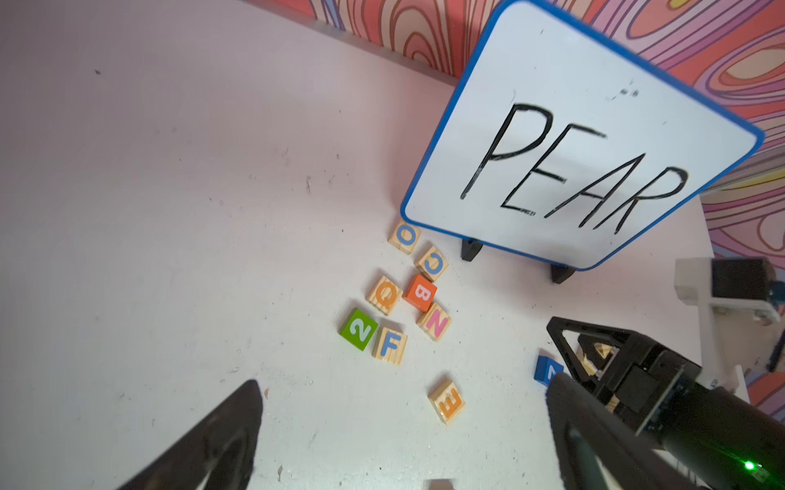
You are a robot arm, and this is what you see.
> closer one? the whiteboard / the plain blue cube
The whiteboard
> Quick one: is the block at pixel (358, 329) under 7 centimeters wide?
Yes
